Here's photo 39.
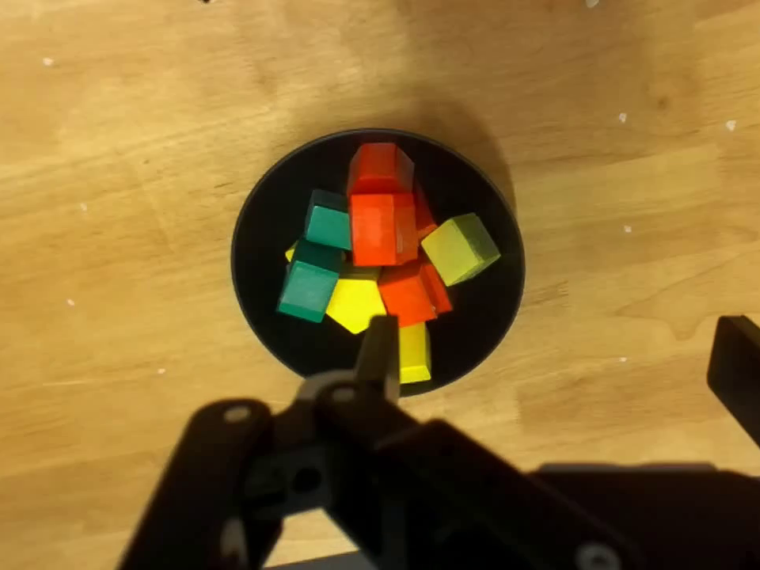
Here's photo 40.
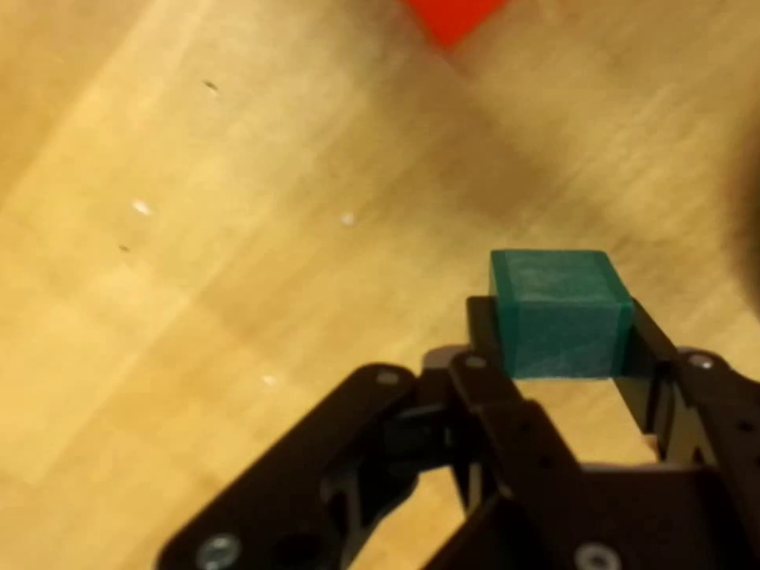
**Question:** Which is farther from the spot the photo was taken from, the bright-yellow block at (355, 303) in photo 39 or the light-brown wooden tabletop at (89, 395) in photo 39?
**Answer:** The light-brown wooden tabletop is the more distant one.

